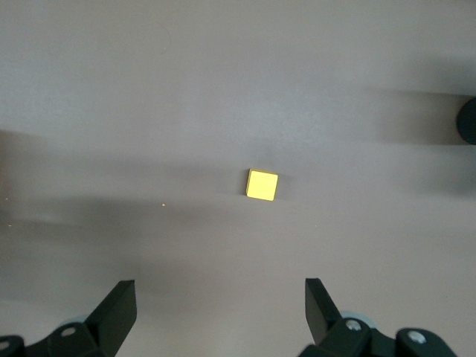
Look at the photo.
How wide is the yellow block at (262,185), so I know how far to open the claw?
0.051 m
